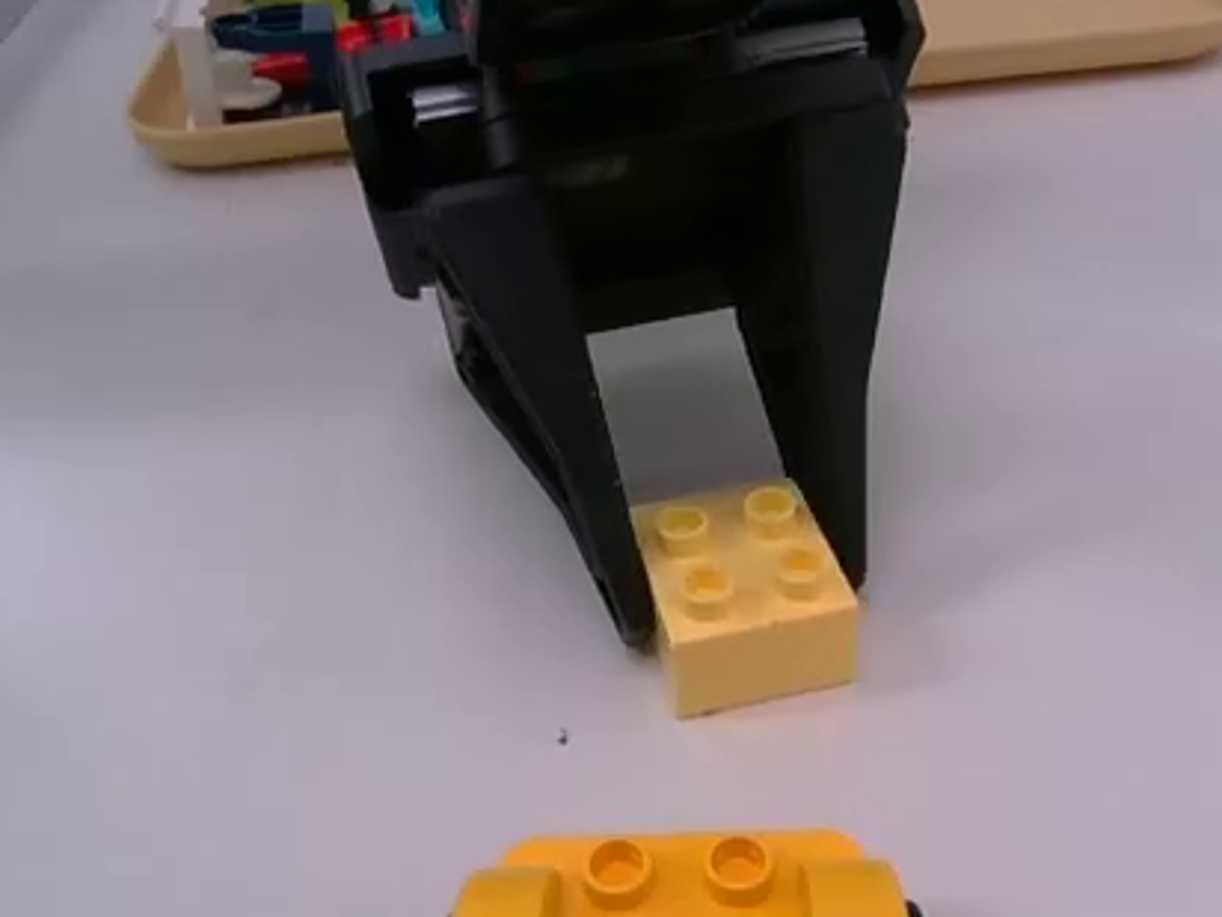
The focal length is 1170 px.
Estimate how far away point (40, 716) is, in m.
0.22
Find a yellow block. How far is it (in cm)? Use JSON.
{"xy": [754, 597], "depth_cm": 19.5}
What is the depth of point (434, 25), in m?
0.41
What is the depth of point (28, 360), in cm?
31.3
